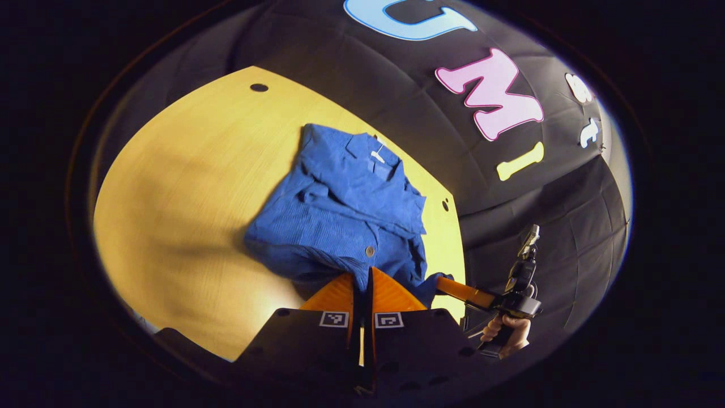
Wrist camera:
[request] please estimate depth for point (426,164)
(Unit: mm) Use a full sentence.
[reply] In camera coordinates, point (426,164) has a depth of 766 millimeters.
[request] the blue corduroy garment at (345,215) vs point (315,313), which is further away
Use a full sentence.
[reply] In this photo, of the blue corduroy garment at (345,215) and point (315,313), the more distant one is the blue corduroy garment at (345,215).
[request] Guess how far point (412,114) is from the lens. (Unit: mm) Use a full sentence.
[reply] Point (412,114) has a depth from the camera of 569 millimeters.
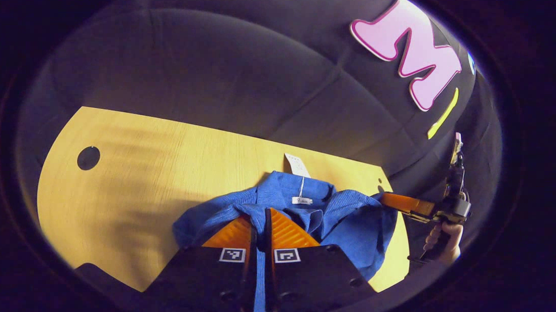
[request] please estimate depth for point (200,144)
(Unit: mm) Use a full sentence.
[reply] In camera coordinates, point (200,144) has a depth of 306 millimeters.
[request] the wooden table at (139,181) vs point (315,119), which is further away
Use a full sentence.
[reply] In this photo, of the wooden table at (139,181) and point (315,119), the more distant one is point (315,119).
[request] Guess how far point (252,146) is from the lens. (Unit: mm) Use a full sentence.
[reply] Point (252,146) has a depth from the camera of 375 millimeters.
